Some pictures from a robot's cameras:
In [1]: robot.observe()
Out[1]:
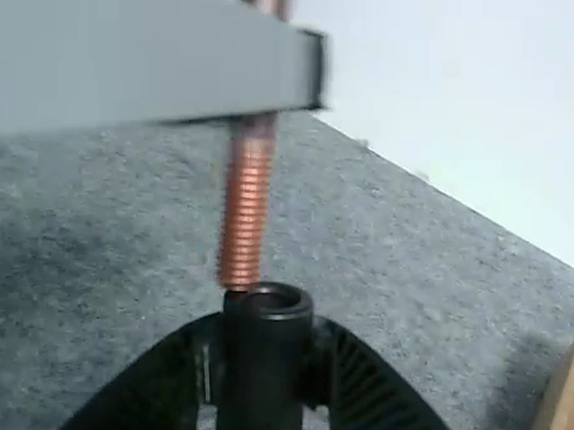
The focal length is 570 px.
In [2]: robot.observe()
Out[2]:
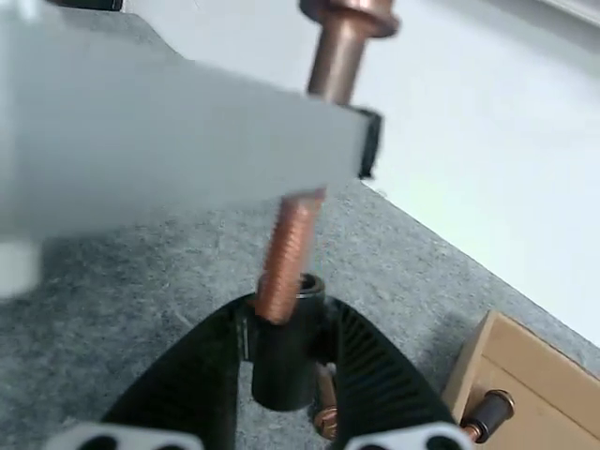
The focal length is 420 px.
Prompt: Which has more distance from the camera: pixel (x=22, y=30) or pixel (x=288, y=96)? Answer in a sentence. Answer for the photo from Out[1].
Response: Depth comparison of pixel (x=288, y=96) and pixel (x=22, y=30): the farther is pixel (x=288, y=96).

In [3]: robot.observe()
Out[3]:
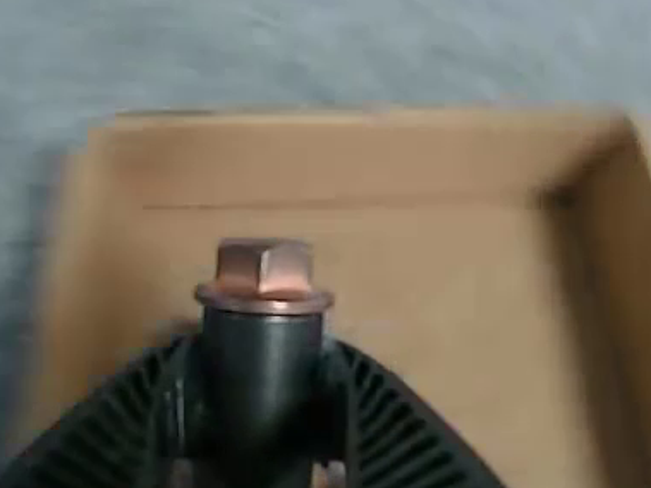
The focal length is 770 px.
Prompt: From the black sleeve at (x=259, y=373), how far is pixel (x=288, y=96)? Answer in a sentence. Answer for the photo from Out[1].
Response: From the black sleeve at (x=259, y=373) to pixel (x=288, y=96) it is 2.2 inches.

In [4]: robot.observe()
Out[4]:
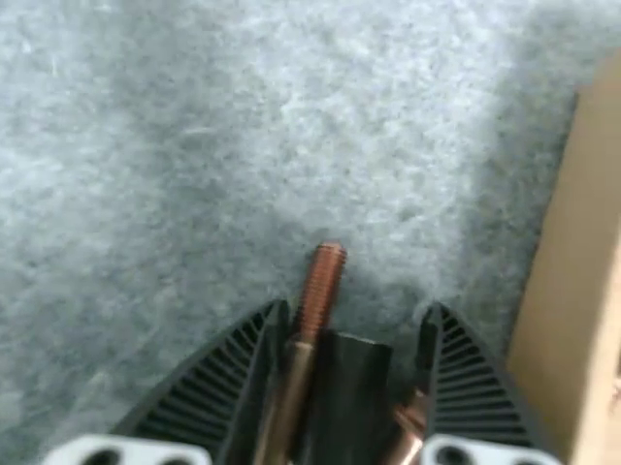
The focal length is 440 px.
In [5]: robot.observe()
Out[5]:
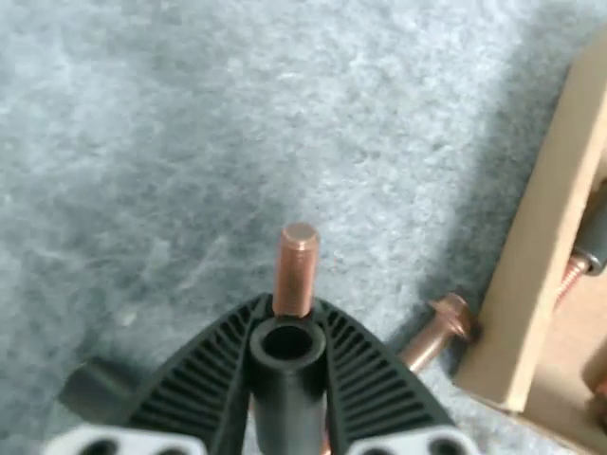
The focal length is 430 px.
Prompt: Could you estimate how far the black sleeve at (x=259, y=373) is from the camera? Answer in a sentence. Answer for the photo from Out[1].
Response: The camera sees the black sleeve at (x=259, y=373) at a depth of 4.5 inches.

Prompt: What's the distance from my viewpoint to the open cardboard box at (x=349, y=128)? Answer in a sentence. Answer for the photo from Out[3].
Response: From the lens, the open cardboard box at (x=349, y=128) is about 9.0 inches away.

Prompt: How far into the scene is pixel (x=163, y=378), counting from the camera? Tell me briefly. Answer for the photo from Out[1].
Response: The depth at pixel (x=163, y=378) is 3.9 inches.

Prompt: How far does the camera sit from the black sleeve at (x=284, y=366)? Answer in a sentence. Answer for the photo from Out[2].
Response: The image puts the black sleeve at (x=284, y=366) at a depth of 4.4 inches.

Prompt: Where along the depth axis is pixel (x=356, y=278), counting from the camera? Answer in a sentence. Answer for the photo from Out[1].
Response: From where the picture was taken, pixel (x=356, y=278) is about 14.0 inches away.

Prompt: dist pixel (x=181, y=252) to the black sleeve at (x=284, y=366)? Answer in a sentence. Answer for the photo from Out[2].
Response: The distance from pixel (x=181, y=252) to the black sleeve at (x=284, y=366) is 8.2 inches.

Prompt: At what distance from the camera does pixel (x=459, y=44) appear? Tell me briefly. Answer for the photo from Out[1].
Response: Measured from the camera, pixel (x=459, y=44) is 17.8 inches away.

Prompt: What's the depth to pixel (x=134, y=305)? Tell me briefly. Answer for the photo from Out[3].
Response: The image puts pixel (x=134, y=305) at a depth of 9.2 inches.

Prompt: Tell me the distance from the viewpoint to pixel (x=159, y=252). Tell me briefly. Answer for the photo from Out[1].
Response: The range from the camera to pixel (x=159, y=252) is 12.7 inches.

